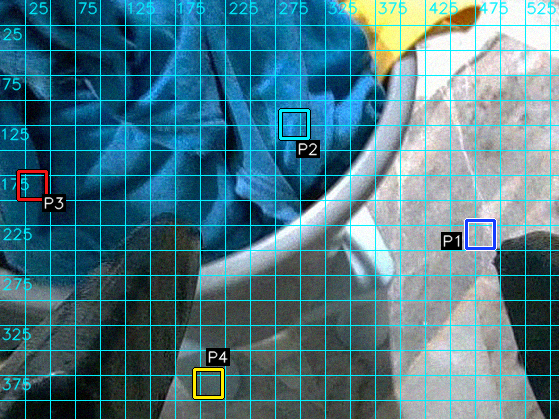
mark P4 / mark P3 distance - 21.1 inches
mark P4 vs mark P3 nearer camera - Mark P3
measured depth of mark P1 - 33.1 inches
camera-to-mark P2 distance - 9.2 inches
